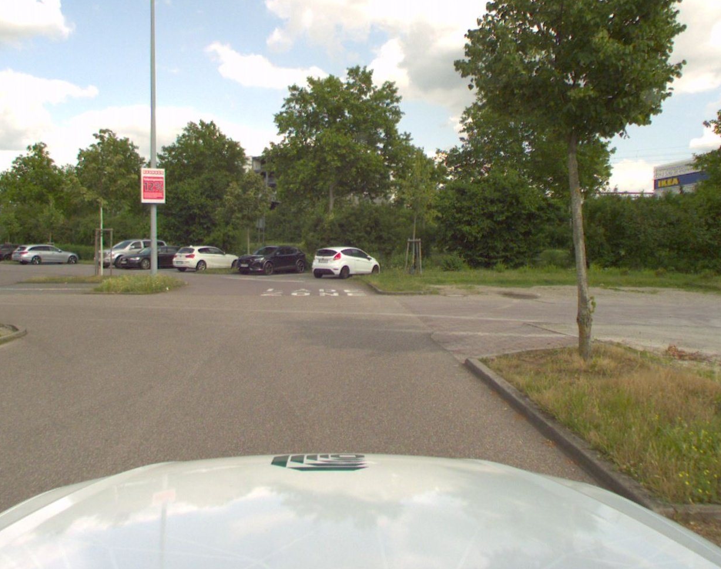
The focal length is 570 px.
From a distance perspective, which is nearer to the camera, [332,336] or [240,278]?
[332,336]

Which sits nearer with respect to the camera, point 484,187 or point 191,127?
point 484,187

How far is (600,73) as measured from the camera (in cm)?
590

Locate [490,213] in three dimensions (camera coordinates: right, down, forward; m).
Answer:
(6.64, -3.72, 30.27)

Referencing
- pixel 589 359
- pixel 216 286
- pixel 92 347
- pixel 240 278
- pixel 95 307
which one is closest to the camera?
pixel 589 359

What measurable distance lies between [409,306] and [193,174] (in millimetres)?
42243

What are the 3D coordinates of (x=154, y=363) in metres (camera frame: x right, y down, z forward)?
(-2.61, 0.97, 7.05)

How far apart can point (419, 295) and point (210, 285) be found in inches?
329

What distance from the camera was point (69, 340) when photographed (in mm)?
8595

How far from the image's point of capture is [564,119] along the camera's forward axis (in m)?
6.10

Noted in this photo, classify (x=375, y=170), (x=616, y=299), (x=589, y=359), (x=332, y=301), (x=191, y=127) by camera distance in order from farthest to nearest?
(x=191, y=127), (x=375, y=170), (x=616, y=299), (x=332, y=301), (x=589, y=359)

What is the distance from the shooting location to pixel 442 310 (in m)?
12.5

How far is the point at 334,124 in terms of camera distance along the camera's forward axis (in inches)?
1759

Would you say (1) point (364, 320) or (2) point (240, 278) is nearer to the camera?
(1) point (364, 320)

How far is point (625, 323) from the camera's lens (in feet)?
35.7

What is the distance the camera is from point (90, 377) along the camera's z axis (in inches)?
246

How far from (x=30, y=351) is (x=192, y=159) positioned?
45744 mm

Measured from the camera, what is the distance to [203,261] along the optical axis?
3108cm

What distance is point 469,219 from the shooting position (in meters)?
30.2

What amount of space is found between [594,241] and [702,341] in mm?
21073

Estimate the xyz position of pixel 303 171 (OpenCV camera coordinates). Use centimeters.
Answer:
(-449, -861, 4320)

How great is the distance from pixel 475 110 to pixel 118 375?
530cm

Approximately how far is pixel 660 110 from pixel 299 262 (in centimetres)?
2504
